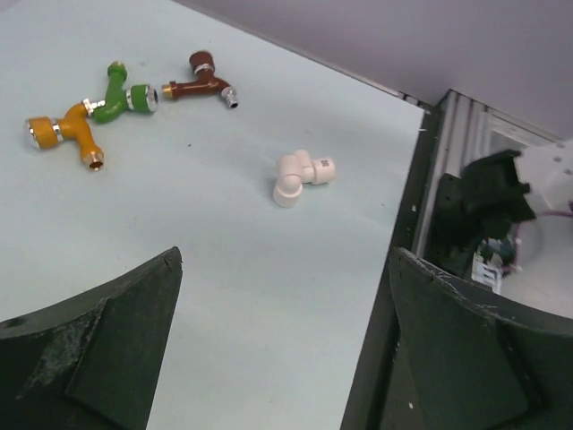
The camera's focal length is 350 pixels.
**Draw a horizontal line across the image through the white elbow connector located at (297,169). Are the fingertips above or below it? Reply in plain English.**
In the image, the fingertips are below the white elbow connector located at (297,169).

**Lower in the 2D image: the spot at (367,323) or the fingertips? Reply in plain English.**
In the 2D image, the spot at (367,323) appears lower than the fingertips.

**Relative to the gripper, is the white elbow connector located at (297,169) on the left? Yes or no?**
No

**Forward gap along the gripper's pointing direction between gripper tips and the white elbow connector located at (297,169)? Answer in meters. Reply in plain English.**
The forward distance from the fingertips along the gripper's axis to the white elbow connector located at (297,169) is 0.26 meters.

